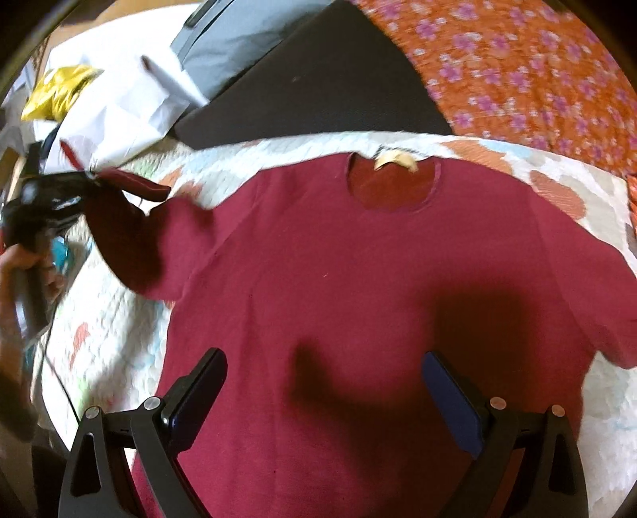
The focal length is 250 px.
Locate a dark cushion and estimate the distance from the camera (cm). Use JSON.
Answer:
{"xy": [319, 80], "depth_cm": 30.4}

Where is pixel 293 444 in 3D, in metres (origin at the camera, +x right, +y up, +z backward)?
(-0.016, -0.099, -0.126)

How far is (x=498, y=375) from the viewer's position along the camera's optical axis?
0.376 feet

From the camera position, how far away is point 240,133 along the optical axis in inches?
17.15

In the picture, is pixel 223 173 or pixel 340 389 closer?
pixel 340 389

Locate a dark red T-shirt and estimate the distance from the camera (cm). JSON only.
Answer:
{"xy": [358, 287], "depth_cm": 17.4}

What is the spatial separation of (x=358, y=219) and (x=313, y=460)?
189 millimetres

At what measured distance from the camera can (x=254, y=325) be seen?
7.01 inches

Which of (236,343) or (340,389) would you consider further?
(236,343)

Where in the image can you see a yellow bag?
(56, 92)

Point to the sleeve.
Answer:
(131, 239)

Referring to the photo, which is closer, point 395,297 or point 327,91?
point 395,297

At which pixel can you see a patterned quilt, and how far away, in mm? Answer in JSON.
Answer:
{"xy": [112, 319], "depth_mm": 255}

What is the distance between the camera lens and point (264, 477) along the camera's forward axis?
116 mm

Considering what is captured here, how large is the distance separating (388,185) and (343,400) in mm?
197

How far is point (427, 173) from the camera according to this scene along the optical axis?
22.1 cm

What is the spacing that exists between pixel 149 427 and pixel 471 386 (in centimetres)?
11.2

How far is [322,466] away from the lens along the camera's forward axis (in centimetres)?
11.5

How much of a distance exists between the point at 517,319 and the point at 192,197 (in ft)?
1.434

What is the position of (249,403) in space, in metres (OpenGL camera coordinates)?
(-0.048, -0.082, -0.147)

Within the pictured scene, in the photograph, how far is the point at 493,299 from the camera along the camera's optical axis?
141mm

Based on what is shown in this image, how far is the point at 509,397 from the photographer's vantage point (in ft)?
0.342
